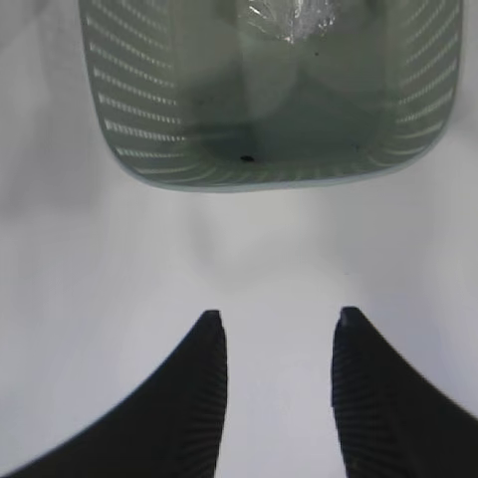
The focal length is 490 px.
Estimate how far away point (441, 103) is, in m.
0.20
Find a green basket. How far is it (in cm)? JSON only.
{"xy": [209, 104], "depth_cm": 28.8}
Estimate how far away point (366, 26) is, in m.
0.28
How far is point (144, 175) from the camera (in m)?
0.20
